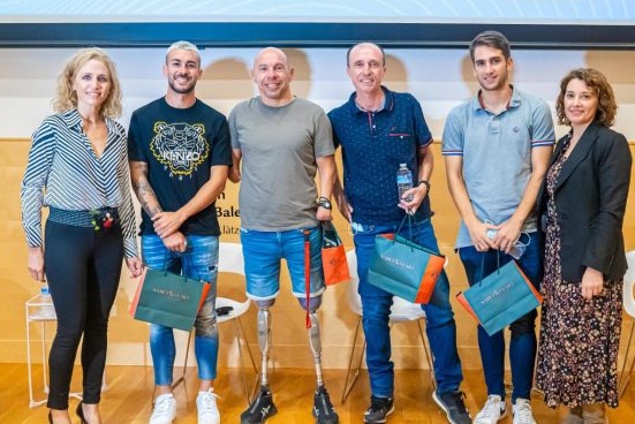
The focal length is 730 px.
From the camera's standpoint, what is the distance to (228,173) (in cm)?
335

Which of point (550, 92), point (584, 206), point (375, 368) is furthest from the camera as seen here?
point (550, 92)

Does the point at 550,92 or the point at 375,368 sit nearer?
the point at 375,368

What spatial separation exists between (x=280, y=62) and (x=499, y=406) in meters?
1.82

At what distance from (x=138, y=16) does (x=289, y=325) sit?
1.90 m

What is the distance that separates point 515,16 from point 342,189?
1368 mm

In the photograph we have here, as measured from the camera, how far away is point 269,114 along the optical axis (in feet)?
10.7

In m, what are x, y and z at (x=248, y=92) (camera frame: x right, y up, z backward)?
(-0.38, 0.66, -4.08)

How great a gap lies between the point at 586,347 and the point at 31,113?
3.16 m

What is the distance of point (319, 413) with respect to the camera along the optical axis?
132 inches

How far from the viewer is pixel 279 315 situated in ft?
13.8

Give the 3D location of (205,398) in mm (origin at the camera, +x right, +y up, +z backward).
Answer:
(-513, -855, -3387)

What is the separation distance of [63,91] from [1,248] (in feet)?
5.33

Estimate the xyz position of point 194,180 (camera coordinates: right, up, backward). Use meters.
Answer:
(-0.54, 0.14, -3.23)

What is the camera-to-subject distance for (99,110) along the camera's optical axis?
3.08 metres

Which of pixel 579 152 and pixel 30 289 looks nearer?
pixel 579 152

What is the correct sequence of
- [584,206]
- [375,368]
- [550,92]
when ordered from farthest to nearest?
[550,92] > [375,368] > [584,206]

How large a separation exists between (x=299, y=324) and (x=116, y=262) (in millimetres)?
1431

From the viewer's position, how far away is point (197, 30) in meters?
3.93

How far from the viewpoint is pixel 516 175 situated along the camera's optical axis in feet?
10.1

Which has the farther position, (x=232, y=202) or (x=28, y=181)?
(x=232, y=202)

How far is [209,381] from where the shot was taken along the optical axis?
3440mm

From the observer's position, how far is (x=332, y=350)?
4205 mm
